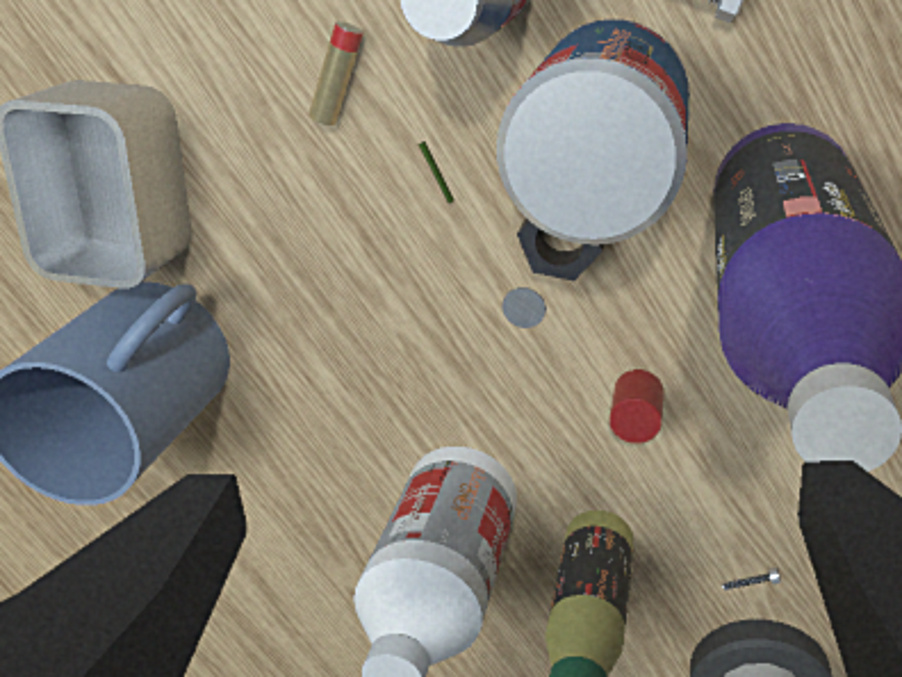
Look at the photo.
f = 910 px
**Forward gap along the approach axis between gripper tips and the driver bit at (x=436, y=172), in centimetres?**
The driver bit at (x=436, y=172): 34.7 centimetres.

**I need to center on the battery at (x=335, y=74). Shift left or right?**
From what I can see, left.

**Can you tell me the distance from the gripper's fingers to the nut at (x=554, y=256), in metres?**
Approximately 0.348 metres.

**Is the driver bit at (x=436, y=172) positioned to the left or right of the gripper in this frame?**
Going by the photo, left.

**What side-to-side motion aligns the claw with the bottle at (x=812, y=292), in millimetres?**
85 millimetres right, roughly.

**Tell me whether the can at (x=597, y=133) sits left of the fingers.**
No.

